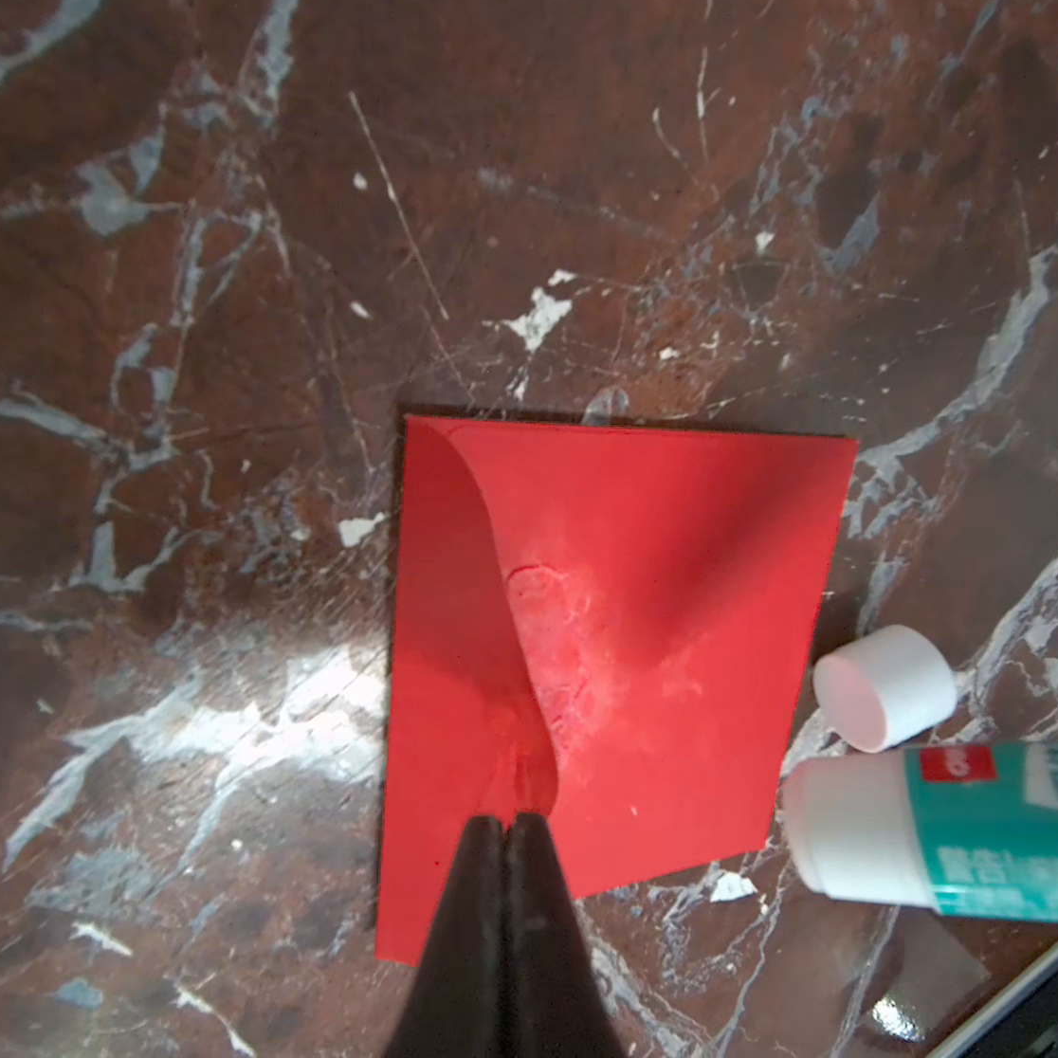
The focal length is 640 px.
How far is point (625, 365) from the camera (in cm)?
12.8
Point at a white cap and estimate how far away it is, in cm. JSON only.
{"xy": [886, 684], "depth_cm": 15.3}
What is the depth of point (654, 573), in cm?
14.2
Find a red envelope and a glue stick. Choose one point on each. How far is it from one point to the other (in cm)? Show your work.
Red envelope: pixel (665, 552), depth ≈ 14.2 cm
Glue stick: pixel (978, 831), depth ≈ 9.4 cm
Difference across the image ≈ 4.8 cm
Depth difference = 14.2 - 9.4 = 4.8 cm
Distance = √(difference across the image² + depth difference²) = √(4.8² + 4.8²) = 6.8 cm
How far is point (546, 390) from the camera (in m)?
0.12
